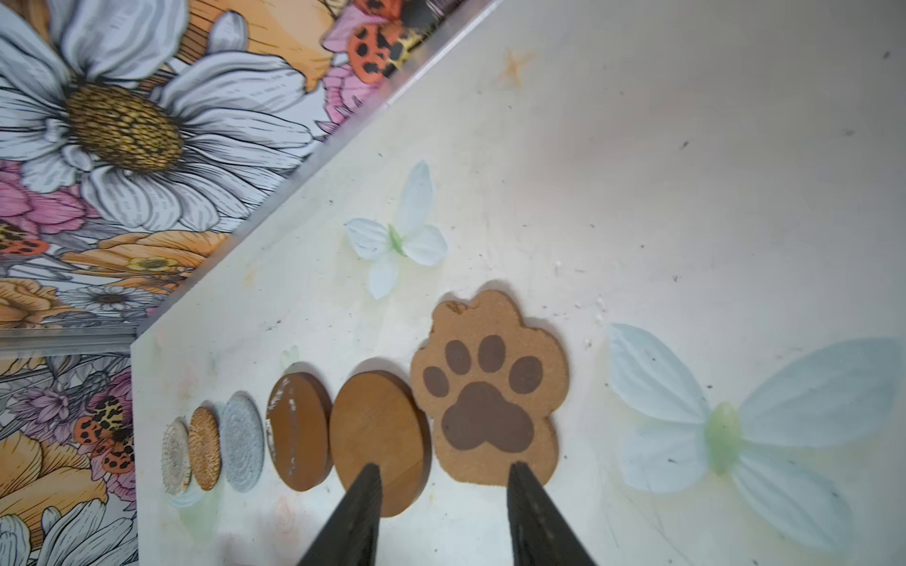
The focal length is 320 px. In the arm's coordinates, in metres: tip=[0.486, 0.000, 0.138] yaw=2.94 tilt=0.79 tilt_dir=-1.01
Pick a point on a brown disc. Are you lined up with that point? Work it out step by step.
Brown disc: pixel (379, 427)
Where the gripper would land if lowered straight down: (551, 400)
Error right in the picture ≈ -0.138 m
Error up in the picture ≈ -0.036 m
Picture right, in the arm's axes = (cos(yaw), sin(yaw)) = (cos(2.94), sin(2.94)) = (-0.980, 0.200)
Picture up, in the arm's axes = (-sin(yaw), cos(yaw)) = (-0.200, -0.980)
Move = error right × picture right + error up × picture up = -0.138 × (-0.980, 0.200) + (-0.036) × (-0.200, -0.980) = (0.142, 0.008) m
Target = tip + move = (0.486, 0.000) + (0.142, 0.008) = (0.628, 0.008) m
Length of the move = √(0.142² + 0.008²) = 0.142 m
Lined up (within 0.02 m)? 0.142 ≥ 0.02, so no
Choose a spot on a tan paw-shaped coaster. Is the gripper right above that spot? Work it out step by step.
Tan paw-shaped coaster: pixel (489, 368)
Where the gripper would land if lowered straight down: (551, 400)
Error right in the picture ≈ -0.041 m
Error up in the picture ≈ 0.015 m
Picture right, in the arm's axes = (cos(yaw), sin(yaw)) = (cos(2.94), sin(2.94)) = (-0.980, 0.200)
Picture up, in the arm's axes = (-sin(yaw), cos(yaw)) = (-0.200, -0.980)
Move = error right × picture right + error up × picture up = -0.041 × (-0.980, 0.200) + 0.015 × (-0.200, -0.980) = (0.037, -0.023) m
Target = tip + move = (0.486, 0.000) + (0.037, -0.023) = (0.523, -0.023) m
Length of the move = √(0.037² + (-0.023)²) = 0.044 m
Lined up (within 0.02 m)? 0.044 ≥ 0.02, so no
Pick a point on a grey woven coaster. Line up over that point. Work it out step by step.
Grey woven coaster: pixel (240, 421)
Where the gripper would land if lowered straight down: (551, 400)
Error right in the picture ≈ -0.383 m
Error up in the picture ≈ -0.069 m
Picture right, in the arm's axes = (cos(yaw), sin(yaw)) = (cos(2.94), sin(2.94)) = (-0.980, 0.200)
Picture up, in the arm's axes = (-sin(yaw), cos(yaw)) = (-0.200, -0.980)
Move = error right × picture right + error up × picture up = -0.383 × (-0.980, 0.200) + (-0.069) × (-0.200, -0.980) = (0.389, -0.009) m
Target = tip + move = (0.486, 0.000) + (0.389, -0.009) = (0.875, -0.009) m
Length of the move = √(0.389² + (-0.009)²) = 0.389 m
Lined up already (within 0.02 m)? 0.389 ≥ 0.02, so no
